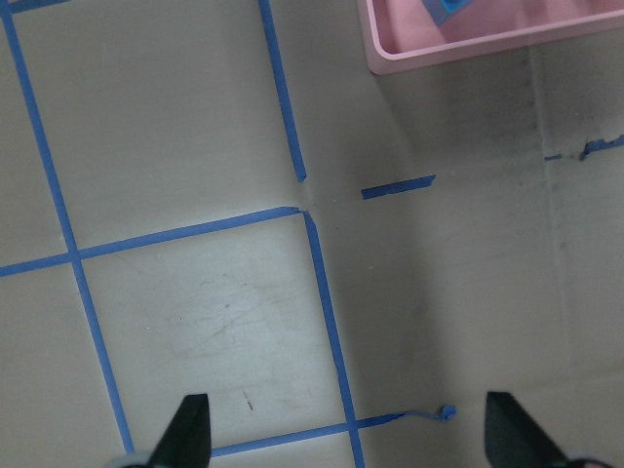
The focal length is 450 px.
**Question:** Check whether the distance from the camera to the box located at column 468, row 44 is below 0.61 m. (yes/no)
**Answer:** yes

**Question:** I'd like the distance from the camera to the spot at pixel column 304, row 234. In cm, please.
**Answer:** 45.4 cm

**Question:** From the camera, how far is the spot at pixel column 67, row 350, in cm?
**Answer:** 47.2 cm

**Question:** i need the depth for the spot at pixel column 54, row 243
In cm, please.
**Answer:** 45.5 cm

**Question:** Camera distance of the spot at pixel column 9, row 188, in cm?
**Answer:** 44.6 cm

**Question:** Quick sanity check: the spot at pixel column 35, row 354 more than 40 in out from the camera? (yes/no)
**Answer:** no

